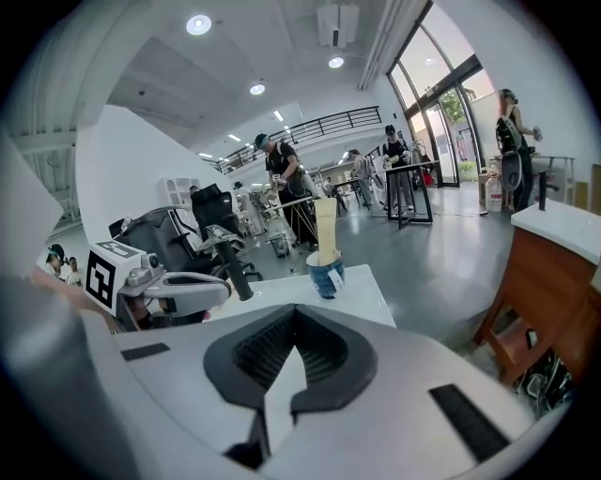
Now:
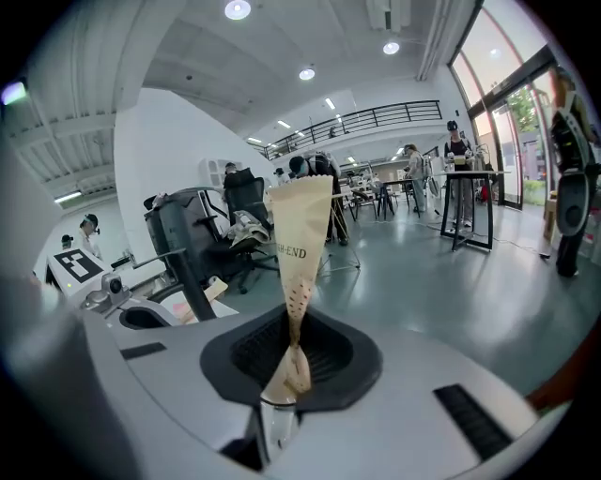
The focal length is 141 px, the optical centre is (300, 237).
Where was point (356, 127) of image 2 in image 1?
[304, 137]
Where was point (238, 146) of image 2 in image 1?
[193, 163]
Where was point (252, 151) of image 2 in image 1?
[207, 167]
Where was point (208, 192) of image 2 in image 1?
[177, 211]
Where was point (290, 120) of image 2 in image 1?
[240, 133]
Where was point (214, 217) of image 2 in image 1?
[187, 235]
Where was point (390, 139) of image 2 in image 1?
[335, 145]
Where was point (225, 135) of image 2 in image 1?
[180, 152]
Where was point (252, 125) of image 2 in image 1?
[202, 140]
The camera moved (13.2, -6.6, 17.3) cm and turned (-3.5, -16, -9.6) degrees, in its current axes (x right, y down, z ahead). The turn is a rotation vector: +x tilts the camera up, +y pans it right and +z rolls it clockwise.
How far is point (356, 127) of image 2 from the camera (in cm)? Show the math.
In image 1: (304, 137)
Lens distortion: too large to triangulate
Depth by eye ~ 442.3 cm
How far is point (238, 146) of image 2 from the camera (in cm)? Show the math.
In image 1: (193, 163)
Lens distortion: too large to triangulate
Depth by eye ~ 312.1 cm
